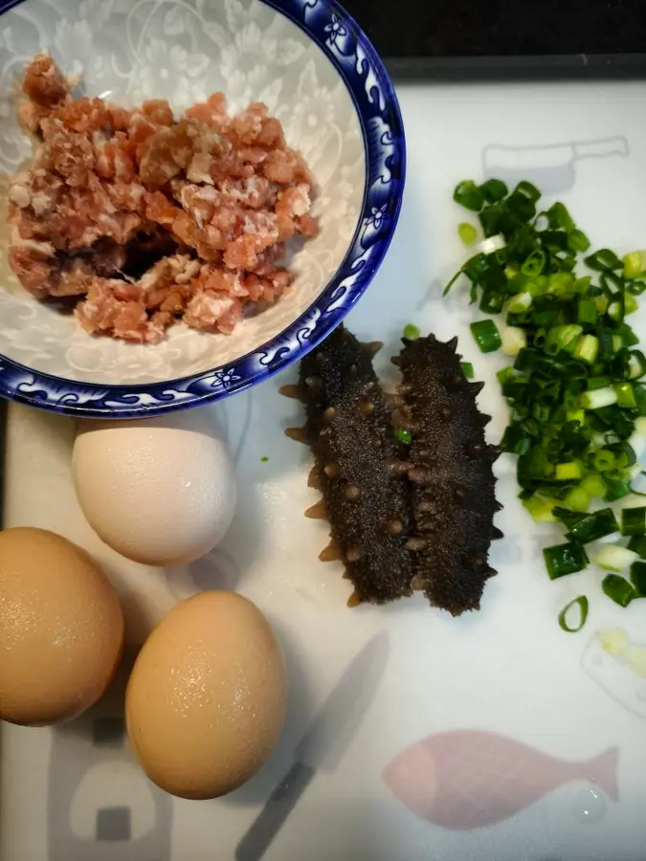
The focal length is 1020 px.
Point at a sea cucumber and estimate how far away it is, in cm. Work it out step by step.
Pixel: (401, 481)
Edges: (341, 326), (453, 613)
Apparent size = √((453 - 341)² + (613 - 326)²) = 308 px
Real size ≈ 8.9 cm
Distance from the camera = focal length × real size / apparent size = 1020 × 8.9 / 308 = 29.5 cm
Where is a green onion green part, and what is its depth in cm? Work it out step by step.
Pixel: (594, 526)
Edges: (569, 535), (615, 518)
Apparent size = √((615 - 569)² + (535 - 518)²) = 49 px
Real size ≈ 1.5 cm
Distance from the camera = focal length × real size / apparent size = 1020 × 1.5 / 49 = 31.2 cm
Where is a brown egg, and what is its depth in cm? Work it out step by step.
Pixel: (206, 696)
Edges: (185, 796), (227, 593)
Apparent size = √((227 - 185)² + (796 - 593)²) = 207 px
Real size ≈ 5.4 cm
Distance from the camera = focal length × real size / apparent size = 1020 × 5.4 / 207 = 26.6 cm
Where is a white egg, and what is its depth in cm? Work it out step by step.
Pixel: (156, 486)
Edges: (74, 452), (233, 517)
Apparent size = √((233 - 74)² + (517 - 452)²) = 172 px
Real size ≈ 4.5 cm
Distance from the camera = focal length × real size / apparent size = 1020 × 4.5 / 172 = 26.7 cm
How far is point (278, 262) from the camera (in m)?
0.282
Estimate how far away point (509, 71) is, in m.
0.342
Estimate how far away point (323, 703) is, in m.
0.302
